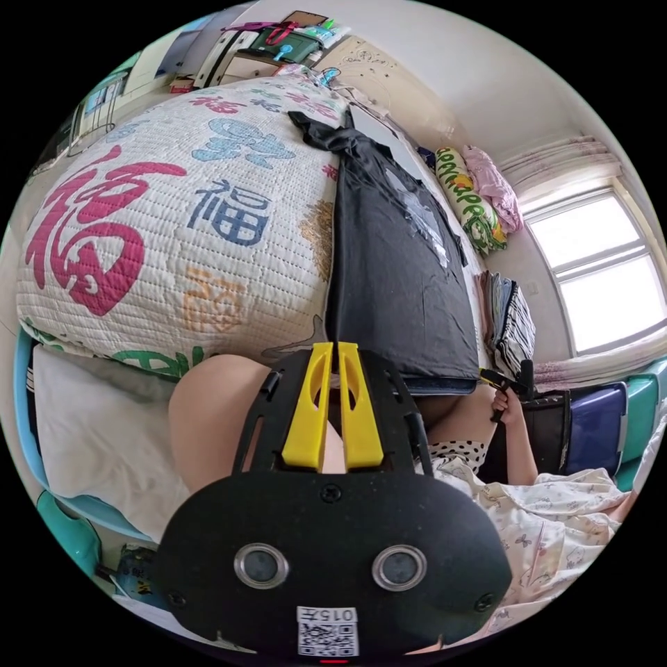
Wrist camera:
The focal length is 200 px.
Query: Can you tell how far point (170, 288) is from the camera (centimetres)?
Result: 15.7 centimetres.
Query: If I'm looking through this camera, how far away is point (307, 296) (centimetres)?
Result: 23.8 centimetres.
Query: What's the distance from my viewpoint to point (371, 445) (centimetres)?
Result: 6.5 centimetres.
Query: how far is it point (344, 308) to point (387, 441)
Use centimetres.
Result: 20.2 centimetres.
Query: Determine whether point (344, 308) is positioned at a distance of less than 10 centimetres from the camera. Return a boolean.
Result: False
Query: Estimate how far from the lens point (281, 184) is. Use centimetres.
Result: 25.0 centimetres.
